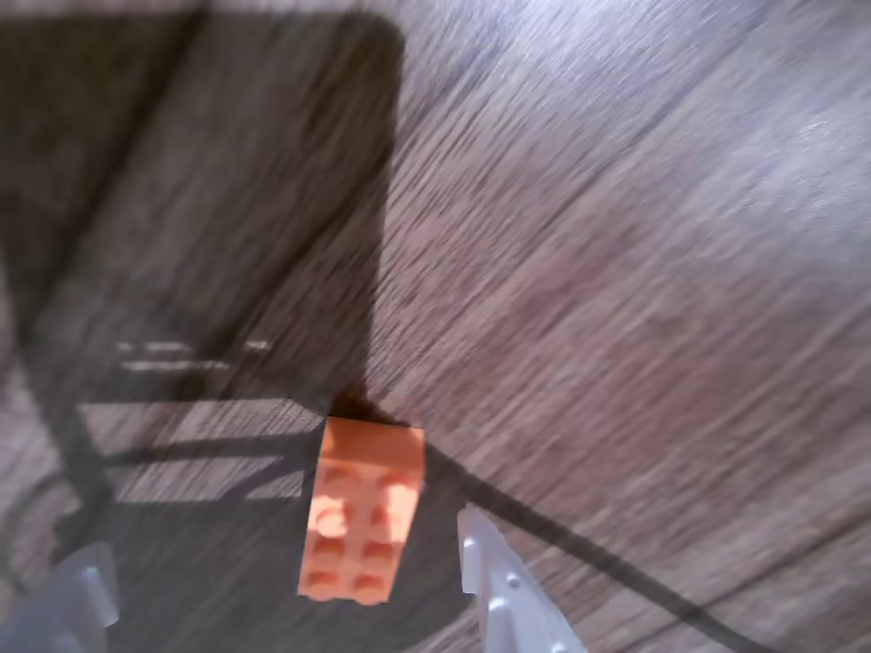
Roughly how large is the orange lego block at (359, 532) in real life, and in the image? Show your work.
Actual span ≈ 3.4 cm
Edge pixels: (348, 597), (379, 424)
Span in pixels = sqrt((379 - 348)^2 + (597 - 424)^2) = 176 px
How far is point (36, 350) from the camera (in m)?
0.08
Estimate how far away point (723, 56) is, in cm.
6.2
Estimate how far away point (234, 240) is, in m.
0.07
